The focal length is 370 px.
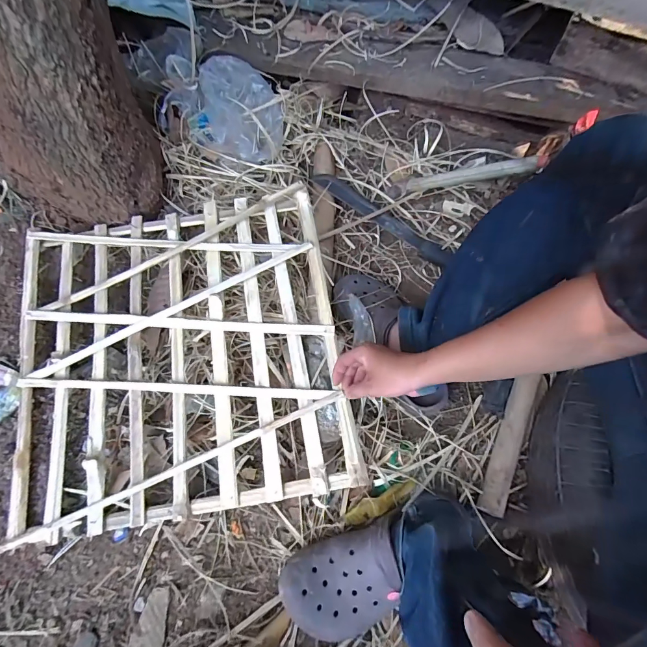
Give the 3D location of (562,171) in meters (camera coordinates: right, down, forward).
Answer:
(0.304, -0.194, 0.467)

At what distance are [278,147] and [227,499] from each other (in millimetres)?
685

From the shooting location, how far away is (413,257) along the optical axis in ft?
2.470

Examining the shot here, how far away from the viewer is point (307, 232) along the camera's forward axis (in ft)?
2.093

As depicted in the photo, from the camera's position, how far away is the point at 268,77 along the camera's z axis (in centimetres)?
82.7

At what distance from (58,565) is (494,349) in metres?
0.649

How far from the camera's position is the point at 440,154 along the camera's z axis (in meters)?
0.832

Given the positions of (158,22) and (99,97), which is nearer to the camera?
(99,97)

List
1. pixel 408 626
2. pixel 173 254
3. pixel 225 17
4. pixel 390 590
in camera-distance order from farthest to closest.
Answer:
pixel 225 17, pixel 173 254, pixel 390 590, pixel 408 626

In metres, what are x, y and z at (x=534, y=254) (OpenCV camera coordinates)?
(0.279, -0.091, 0.487)

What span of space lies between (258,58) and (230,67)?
6.6 cm

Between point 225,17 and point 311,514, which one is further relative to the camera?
point 225,17

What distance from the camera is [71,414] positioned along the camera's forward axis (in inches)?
23.45

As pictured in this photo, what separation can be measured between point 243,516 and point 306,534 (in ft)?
0.322

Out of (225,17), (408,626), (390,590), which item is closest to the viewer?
(408,626)

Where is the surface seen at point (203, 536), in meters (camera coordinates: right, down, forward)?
(-0.175, 0.310, 0.535)

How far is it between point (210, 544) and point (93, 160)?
603 mm

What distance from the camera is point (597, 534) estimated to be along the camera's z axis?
17.36 inches

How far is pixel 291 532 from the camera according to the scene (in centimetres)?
54.3

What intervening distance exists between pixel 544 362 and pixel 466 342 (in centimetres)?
7.7

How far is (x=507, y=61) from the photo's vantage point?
2.544ft

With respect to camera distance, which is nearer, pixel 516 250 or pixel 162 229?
pixel 516 250

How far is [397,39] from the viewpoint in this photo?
80.3cm
